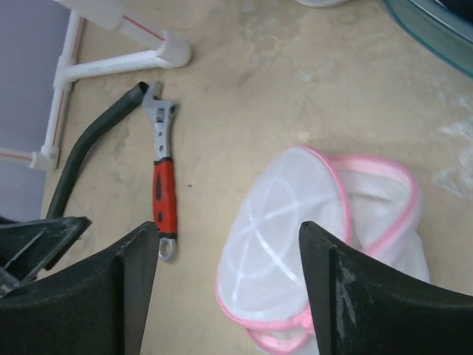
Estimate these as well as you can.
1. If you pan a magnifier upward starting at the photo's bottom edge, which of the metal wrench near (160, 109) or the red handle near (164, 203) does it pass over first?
the red handle
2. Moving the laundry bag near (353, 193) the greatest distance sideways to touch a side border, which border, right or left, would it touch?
left
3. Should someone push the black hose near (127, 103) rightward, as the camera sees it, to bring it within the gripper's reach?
yes
